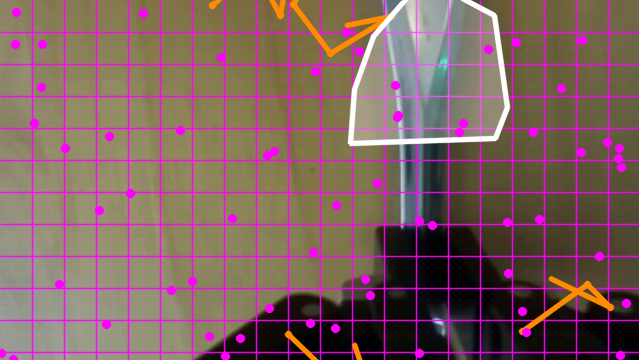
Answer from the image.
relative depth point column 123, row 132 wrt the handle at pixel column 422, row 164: 5 cm
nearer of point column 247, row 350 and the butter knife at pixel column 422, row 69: point column 247, row 350
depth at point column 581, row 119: 16 cm
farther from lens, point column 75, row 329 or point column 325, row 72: point column 75, row 329
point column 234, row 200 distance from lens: 20 cm
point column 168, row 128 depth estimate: 21 cm
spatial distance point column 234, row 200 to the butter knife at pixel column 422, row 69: 8 cm
